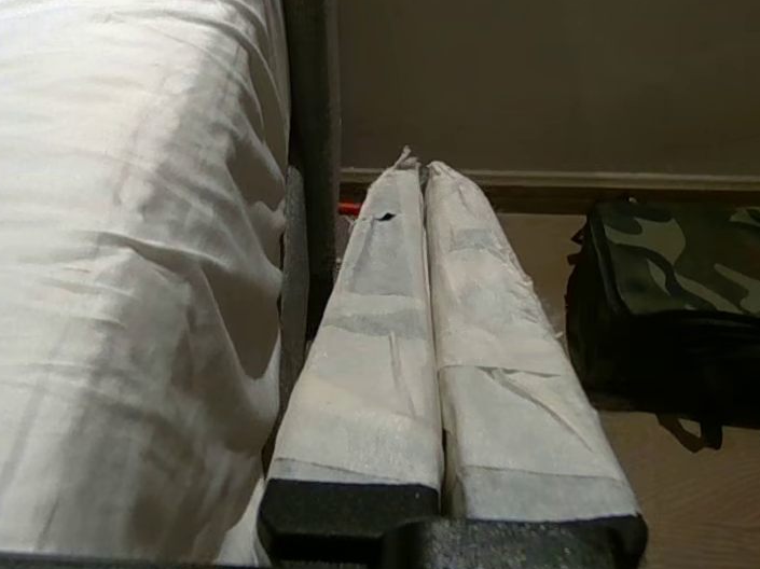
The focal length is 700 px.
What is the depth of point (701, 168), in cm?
104.5
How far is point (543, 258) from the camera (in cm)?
103.1
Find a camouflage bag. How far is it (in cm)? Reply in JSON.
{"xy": [730, 299], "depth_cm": 75.0}
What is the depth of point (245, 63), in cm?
43.9
